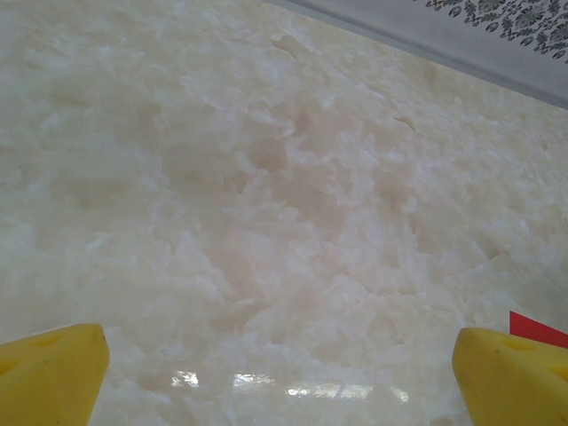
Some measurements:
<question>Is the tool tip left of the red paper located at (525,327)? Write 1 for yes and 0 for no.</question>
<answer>1</answer>
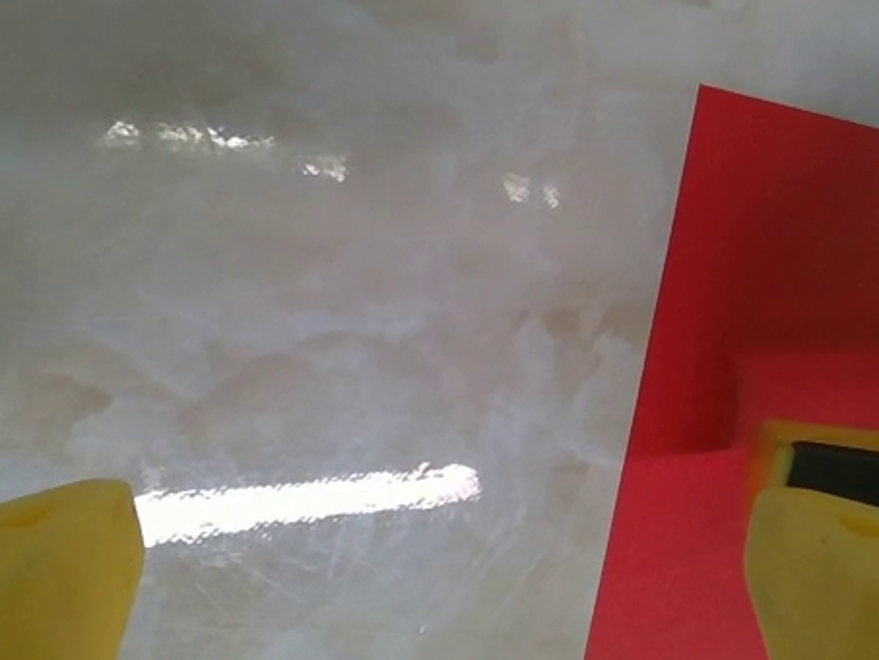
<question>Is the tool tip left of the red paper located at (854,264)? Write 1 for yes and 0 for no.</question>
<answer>1</answer>
